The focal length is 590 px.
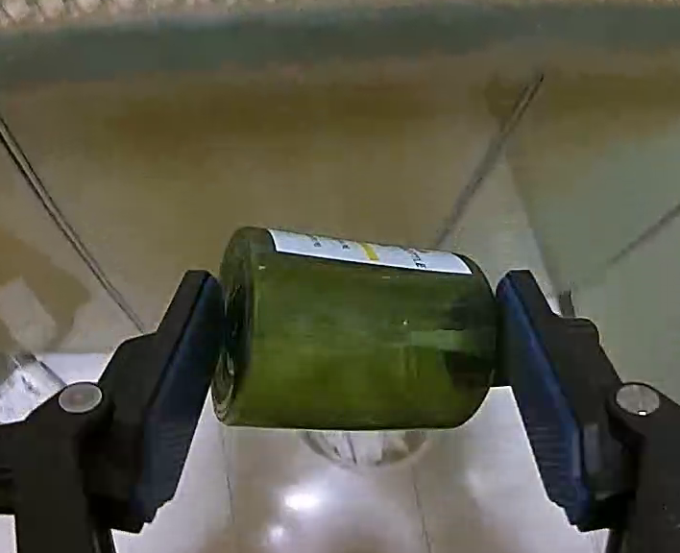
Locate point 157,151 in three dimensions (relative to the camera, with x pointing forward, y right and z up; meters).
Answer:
(0.378, -0.123, 0.080)

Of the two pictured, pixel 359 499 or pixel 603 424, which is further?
pixel 359 499

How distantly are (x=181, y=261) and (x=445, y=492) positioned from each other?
0.584 m

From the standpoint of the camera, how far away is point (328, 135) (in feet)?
1.295

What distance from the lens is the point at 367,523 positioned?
0.884 metres

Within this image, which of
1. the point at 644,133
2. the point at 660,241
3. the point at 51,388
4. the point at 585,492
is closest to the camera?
the point at 585,492

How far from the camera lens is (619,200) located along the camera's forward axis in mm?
631

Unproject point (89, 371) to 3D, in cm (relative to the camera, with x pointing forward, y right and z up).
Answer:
(89.4, -39.8, -16.8)

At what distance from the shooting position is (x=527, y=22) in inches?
10.65

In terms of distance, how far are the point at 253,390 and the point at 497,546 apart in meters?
0.936

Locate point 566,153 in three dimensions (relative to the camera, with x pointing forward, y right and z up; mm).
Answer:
(484, 198, 102)

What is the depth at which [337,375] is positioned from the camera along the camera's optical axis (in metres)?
0.106

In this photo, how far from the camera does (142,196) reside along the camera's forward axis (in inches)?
17.29

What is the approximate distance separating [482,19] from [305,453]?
772 millimetres

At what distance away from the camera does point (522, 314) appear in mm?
102

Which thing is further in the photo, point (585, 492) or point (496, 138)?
point (496, 138)

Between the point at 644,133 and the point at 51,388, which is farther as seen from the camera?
the point at 51,388

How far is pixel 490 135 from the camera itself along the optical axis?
43.2cm

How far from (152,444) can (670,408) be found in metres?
0.073

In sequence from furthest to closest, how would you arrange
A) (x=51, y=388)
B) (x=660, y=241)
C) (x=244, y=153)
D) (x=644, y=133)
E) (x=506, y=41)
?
(x=51, y=388) → (x=660, y=241) → (x=644, y=133) → (x=244, y=153) → (x=506, y=41)

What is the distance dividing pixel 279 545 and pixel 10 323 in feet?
1.673

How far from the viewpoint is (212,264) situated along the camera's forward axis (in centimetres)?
60.9

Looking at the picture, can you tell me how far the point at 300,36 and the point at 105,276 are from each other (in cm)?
43.3
